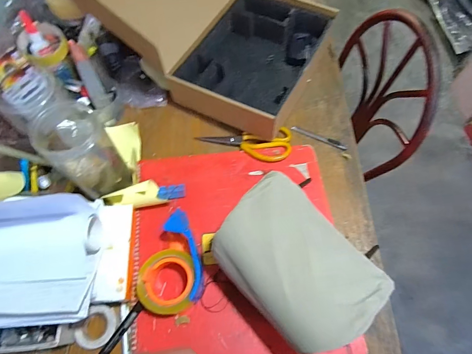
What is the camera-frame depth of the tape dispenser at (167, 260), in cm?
52.0
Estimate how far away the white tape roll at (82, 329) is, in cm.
50.7
